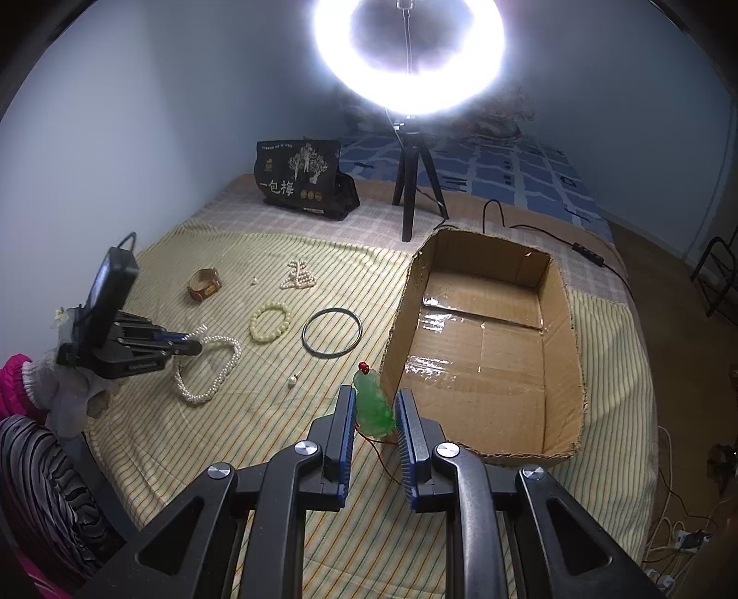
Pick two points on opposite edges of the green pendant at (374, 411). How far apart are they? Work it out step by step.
Physical size ≈ 3.3 cm
Endpoints: (370, 368), (378, 439)
Size in pixels = √((378 - 370)² + (439 - 368)²) = 71 px
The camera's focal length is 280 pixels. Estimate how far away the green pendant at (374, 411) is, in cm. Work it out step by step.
Depth = focal length · physical size / size in pixels = 280 · 3.3 / 71 = 13.0 cm
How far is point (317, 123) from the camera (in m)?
0.880
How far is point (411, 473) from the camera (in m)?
0.072
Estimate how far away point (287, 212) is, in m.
0.528
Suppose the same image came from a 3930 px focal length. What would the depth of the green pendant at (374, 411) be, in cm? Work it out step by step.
Depth = focal length · physical size / size in pixels = 3930 · 3.3 / 71 = 182.7 cm
